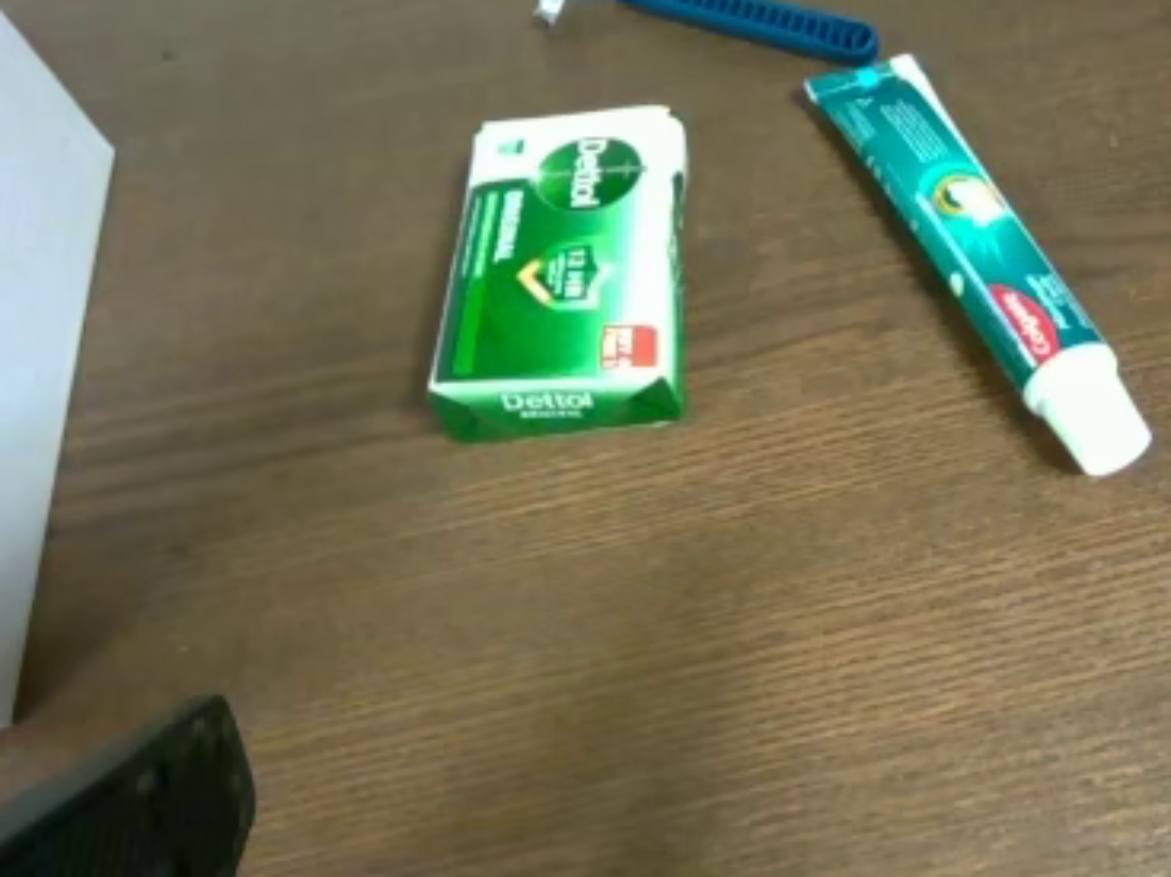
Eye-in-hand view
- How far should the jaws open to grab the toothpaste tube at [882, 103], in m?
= 0.023
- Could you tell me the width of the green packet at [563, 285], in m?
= 0.055
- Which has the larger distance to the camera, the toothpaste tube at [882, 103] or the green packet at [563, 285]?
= toothpaste tube
